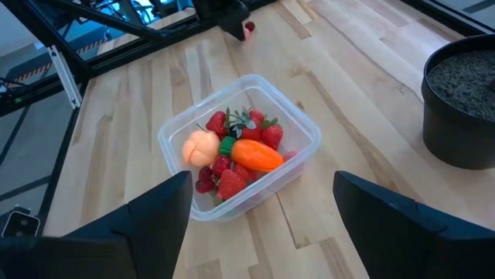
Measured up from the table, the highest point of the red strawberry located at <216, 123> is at 5.0 centimeters.
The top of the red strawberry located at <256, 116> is 3.8 centimeters above the table.
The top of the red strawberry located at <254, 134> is 4.5 centimeters above the table.
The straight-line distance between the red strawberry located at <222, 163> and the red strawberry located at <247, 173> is 3.5 centimeters.
